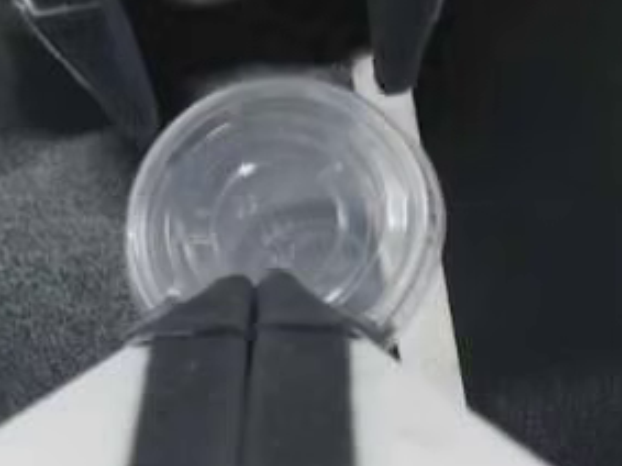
I need the actual distance from the surface at (513,306) to the surface at (110,207), not the on-screen one.
Best guess: 7.0 cm.
Camera distance of the surface at (115,126)?
Approximately 24.4 cm.
Guess how far the surface at (242,62) is from the lens.
That's 24.4 cm.
distance from camera to the surface at (110,207)?
Maybe 24.0 cm.
Which is farther from the spot the photo was taken from, the surface at (513,306) or the surface at (146,209)?
The farther one is the surface at (513,306).
Length of the straight line joining the surface at (159,179) and the surface at (242,62)?
It's about 5.5 cm.
How far are the surface at (146,209) and the surface at (493,412) from each other?
It comes to 6.6 cm.
the camera and the surface at (159,179) more than 30 cm apart?
No
